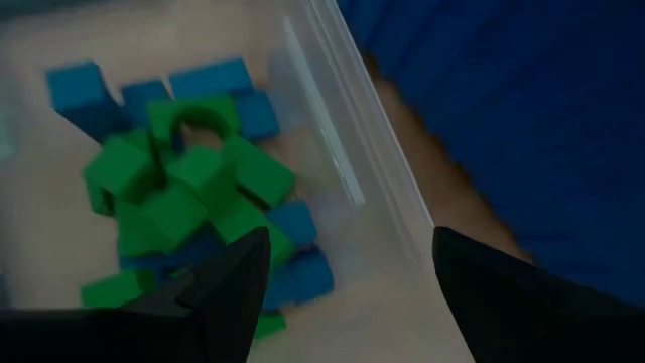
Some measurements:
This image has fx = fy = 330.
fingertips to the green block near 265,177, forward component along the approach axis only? 12.5 cm
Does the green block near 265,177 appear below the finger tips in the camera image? No
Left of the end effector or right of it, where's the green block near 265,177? Left
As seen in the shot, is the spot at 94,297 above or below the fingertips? Below
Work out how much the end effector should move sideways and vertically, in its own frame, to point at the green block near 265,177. Left by 5.3 cm; down by 2.0 cm
